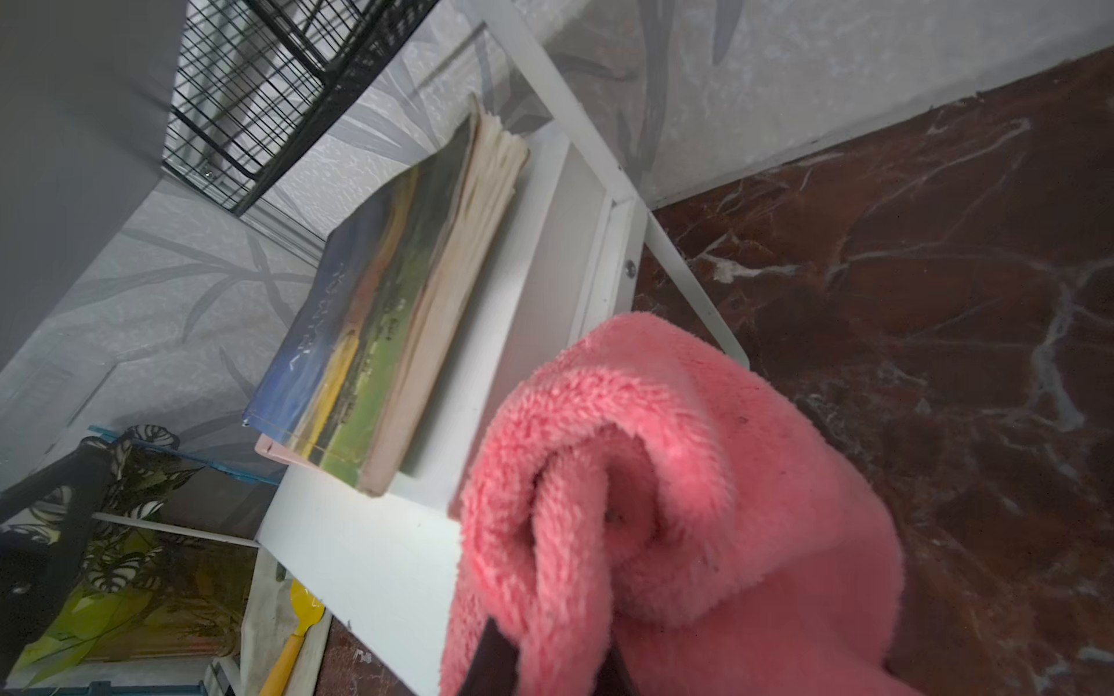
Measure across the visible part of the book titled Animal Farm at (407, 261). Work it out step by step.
Physical size ~ 15.0 cm
Opposite edges: (310, 464), (480, 110)
Size in pixels = sqrt((480 - 310)**2 + (464 - 110)**2) = 393 px
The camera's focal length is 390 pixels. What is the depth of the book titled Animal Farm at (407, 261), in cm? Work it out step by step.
Distance = focal length * physical size / size in pixels = 390 * 15.0 / 393 = 14.9 cm
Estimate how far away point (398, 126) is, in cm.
49.5
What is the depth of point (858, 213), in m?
0.29
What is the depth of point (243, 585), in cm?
58.2
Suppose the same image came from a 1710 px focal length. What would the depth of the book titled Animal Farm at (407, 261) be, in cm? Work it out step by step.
Distance = focal length * physical size / size in pixels = 1710 * 15.0 / 393 = 65.3 cm
